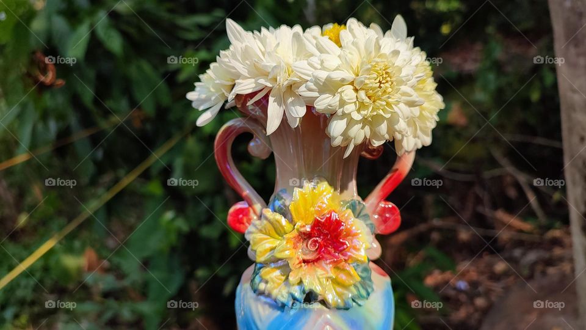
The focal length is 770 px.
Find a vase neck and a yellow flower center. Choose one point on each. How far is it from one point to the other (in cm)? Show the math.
Vase neck: pixel (306, 150), depth ≈ 47.8 cm
Yellow flower center: pixel (376, 88), depth ≈ 43.5 cm
Offset in the image plane ≈ 5.2 cm
Depth offset = 47.8 − 43.5 = 4.3 cm
Total distance = √(offset in the image plane² + depth offset²) = √(5.2² + 4.3²) = 6.7 cm
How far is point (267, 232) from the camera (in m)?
0.465
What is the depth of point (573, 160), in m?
0.622
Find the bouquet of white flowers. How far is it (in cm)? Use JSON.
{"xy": [329, 81], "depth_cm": 43.2}
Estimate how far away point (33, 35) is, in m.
0.659
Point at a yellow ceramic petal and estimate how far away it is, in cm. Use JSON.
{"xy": [267, 234], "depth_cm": 46.5}
